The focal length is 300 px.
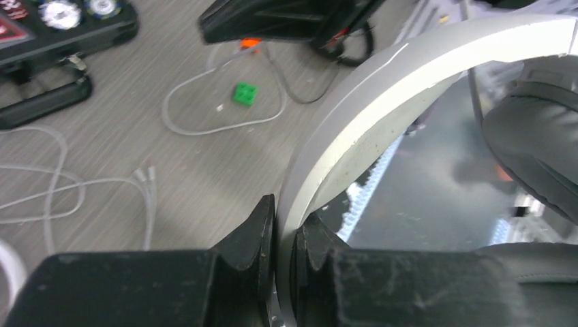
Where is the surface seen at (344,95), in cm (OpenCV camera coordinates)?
(1.9, -2.4, 9.9)

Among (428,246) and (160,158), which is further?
(428,246)

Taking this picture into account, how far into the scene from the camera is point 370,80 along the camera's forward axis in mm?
94

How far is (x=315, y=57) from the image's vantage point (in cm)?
57.9

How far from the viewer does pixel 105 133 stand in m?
0.425

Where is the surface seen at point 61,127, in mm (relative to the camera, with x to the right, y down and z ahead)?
(-318, -53, 406)

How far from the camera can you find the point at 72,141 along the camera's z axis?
0.409 meters

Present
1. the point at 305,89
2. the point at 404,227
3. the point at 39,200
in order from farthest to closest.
the point at 404,227 > the point at 305,89 > the point at 39,200

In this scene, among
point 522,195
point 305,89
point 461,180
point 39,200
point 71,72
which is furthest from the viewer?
point 522,195

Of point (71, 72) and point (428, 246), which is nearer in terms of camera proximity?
point (71, 72)

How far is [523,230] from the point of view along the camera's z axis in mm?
717

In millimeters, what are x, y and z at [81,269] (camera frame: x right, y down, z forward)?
(-26, 13, 36)

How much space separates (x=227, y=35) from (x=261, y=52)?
37.4 centimetres

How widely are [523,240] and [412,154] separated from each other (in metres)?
0.386

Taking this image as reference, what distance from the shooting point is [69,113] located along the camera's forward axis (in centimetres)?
41.2

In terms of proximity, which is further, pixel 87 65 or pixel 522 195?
pixel 522 195

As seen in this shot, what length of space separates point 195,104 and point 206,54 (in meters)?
0.092

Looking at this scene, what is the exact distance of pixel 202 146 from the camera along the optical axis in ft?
1.558

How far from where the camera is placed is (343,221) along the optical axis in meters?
0.549

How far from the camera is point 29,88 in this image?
15.12 inches

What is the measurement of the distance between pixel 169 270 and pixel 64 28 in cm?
48.3

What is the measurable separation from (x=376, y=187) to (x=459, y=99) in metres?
0.341

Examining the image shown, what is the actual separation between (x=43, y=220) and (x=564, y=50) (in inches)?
20.21
